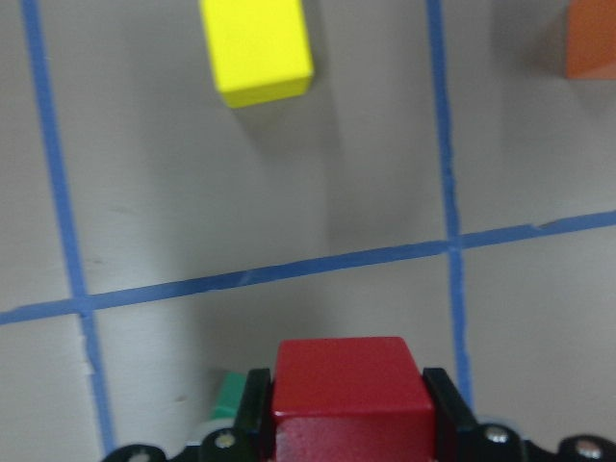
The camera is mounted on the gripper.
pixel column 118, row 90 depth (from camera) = 273mm
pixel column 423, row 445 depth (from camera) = 131mm
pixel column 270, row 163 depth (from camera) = 283mm
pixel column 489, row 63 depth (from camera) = 286mm
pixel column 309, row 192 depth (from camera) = 287mm
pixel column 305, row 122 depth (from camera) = 282mm
